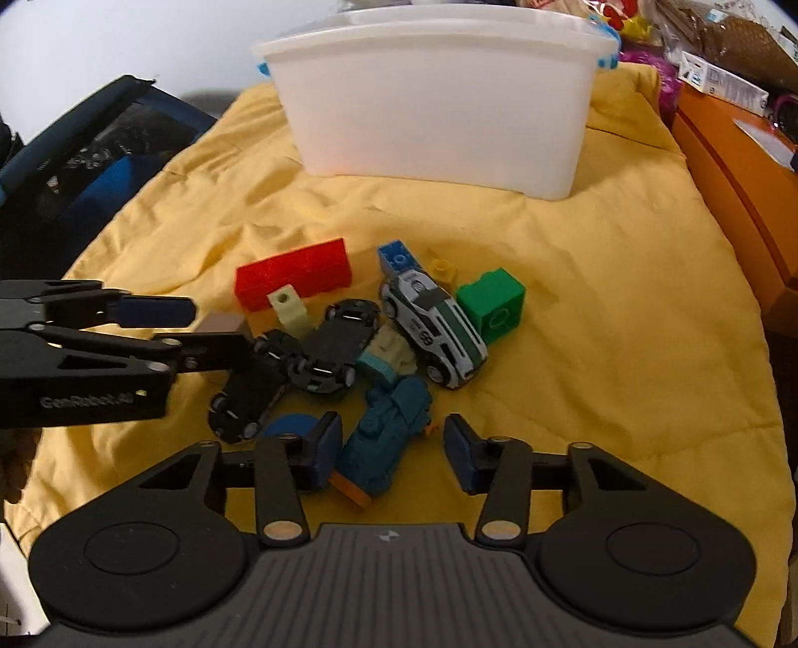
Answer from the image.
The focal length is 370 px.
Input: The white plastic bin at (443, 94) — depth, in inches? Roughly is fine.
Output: about 8 in
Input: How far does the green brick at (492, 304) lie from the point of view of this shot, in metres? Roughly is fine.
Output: about 0.17 m
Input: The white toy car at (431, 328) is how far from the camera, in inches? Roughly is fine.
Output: about 7 in
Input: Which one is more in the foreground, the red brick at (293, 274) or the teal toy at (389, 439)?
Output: the teal toy
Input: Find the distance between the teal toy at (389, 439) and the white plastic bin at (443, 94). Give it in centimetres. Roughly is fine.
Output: about 22 cm
